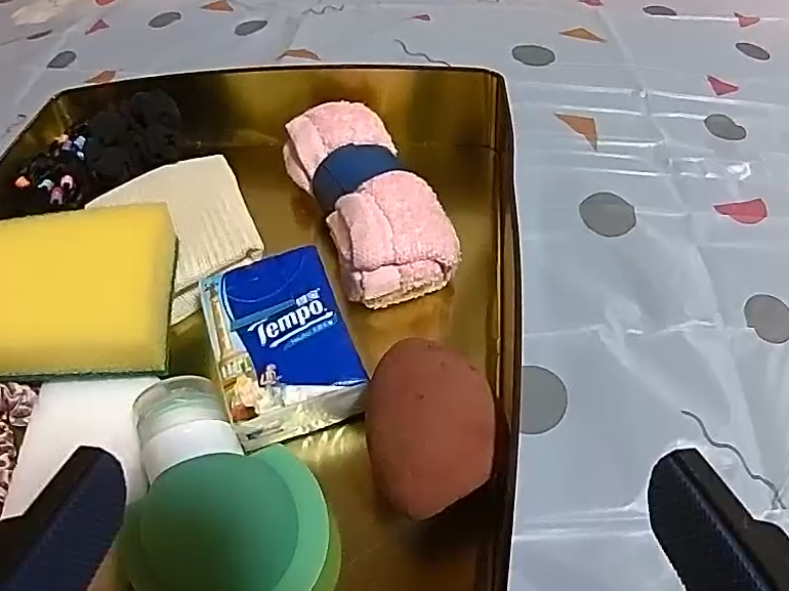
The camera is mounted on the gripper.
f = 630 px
Printed on a clear overhead transparency and flipped over, which side of the blue tissue pack at (285, 355) would the brown round sponge at (432, 425) show up on, left or right?
Answer: left
If the blue tissue pack at (285, 355) tows the brown round sponge at (432, 425) behind it, which way is the pair heading in the image, left or right?
Answer: left
